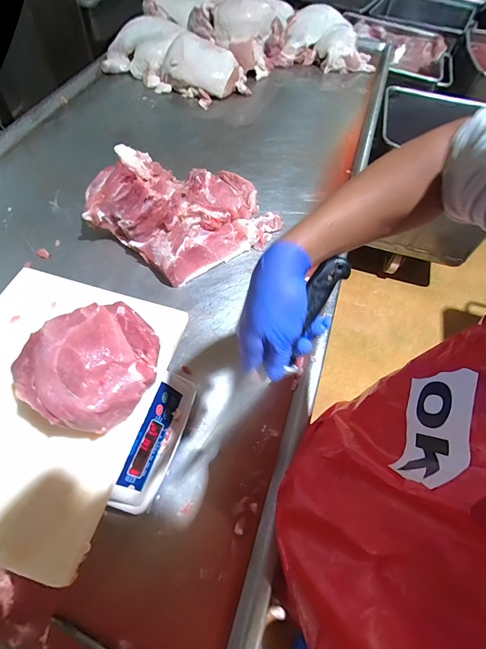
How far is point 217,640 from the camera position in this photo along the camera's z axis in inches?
17.77

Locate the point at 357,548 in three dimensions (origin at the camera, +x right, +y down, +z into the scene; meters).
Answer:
(0.090, 0.175, 0.245)

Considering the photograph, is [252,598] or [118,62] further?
[118,62]

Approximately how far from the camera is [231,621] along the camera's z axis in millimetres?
463

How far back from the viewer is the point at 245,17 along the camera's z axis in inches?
43.96

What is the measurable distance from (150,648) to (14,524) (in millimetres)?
282

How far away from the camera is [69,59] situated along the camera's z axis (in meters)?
1.545

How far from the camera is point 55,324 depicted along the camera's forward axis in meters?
0.383

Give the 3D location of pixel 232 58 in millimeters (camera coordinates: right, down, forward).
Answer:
(-39, -1013, 1190)

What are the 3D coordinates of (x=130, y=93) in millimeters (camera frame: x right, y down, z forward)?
(-433, -888, 1203)

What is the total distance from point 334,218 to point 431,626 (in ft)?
0.990

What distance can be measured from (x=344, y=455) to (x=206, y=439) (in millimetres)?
360

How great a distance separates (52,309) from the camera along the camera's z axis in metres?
0.502

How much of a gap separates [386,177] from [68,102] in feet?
4.148

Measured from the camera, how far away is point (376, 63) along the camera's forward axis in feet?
4.510

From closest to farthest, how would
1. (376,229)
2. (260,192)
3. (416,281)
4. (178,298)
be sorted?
1. (376,229)
2. (178,298)
3. (260,192)
4. (416,281)

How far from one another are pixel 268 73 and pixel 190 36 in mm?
319

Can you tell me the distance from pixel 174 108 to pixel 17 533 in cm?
135.3

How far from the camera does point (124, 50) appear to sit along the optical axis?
121.0cm

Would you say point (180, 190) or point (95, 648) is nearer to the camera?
point (95, 648)

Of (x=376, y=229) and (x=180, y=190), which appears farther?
(x=180, y=190)

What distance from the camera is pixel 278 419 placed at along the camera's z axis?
2.047ft

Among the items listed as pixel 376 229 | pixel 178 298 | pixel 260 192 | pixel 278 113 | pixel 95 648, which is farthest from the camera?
pixel 278 113
